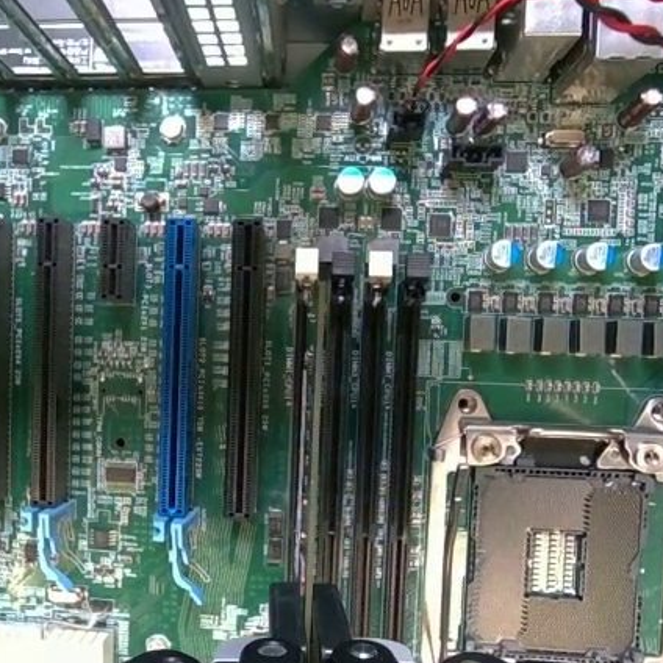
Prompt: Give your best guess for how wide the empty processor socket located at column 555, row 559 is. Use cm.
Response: 4.8

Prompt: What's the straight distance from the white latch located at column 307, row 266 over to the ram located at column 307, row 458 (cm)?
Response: 5.9

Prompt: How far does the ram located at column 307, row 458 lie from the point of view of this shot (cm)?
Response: 19.1

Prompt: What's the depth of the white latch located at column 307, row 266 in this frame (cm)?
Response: 17.3

